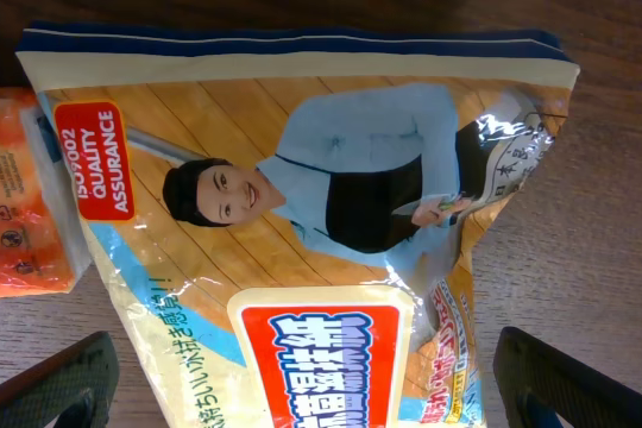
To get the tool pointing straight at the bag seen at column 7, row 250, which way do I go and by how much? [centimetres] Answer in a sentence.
Shift it 7.6 cm to the left and 2.1 cm up.
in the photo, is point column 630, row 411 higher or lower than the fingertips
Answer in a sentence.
In the photo, point column 630, row 411 appears lower than the fingertips.
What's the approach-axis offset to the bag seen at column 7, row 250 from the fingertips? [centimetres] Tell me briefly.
Looks like 1.3 cm.
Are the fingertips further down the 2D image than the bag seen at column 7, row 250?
Yes.
